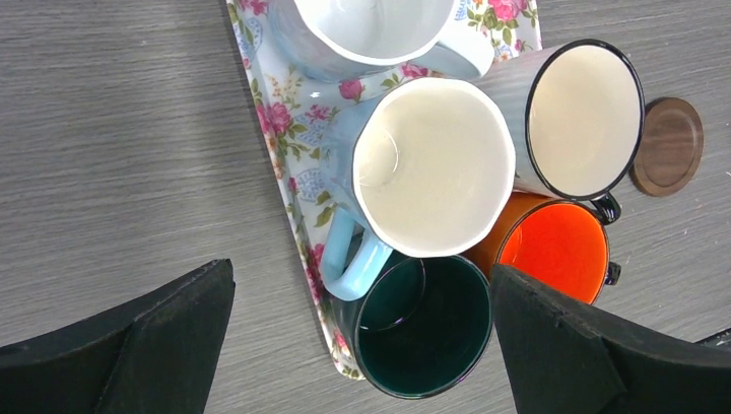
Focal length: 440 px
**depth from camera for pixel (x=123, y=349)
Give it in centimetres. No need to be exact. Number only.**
8

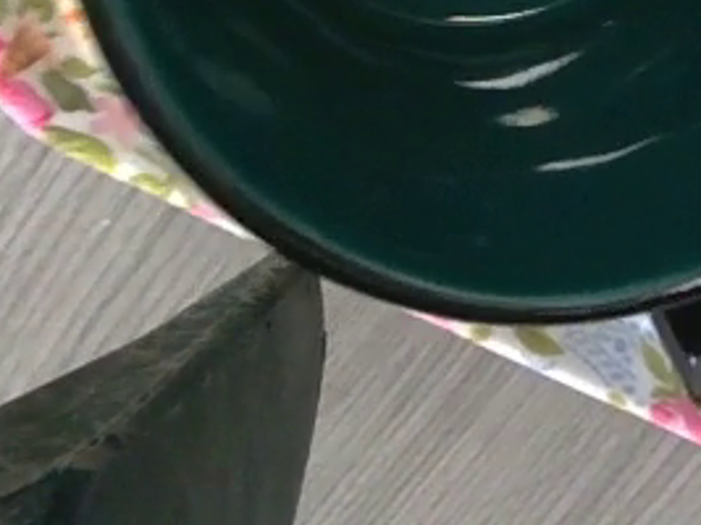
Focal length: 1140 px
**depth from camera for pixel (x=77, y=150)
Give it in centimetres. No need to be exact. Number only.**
18

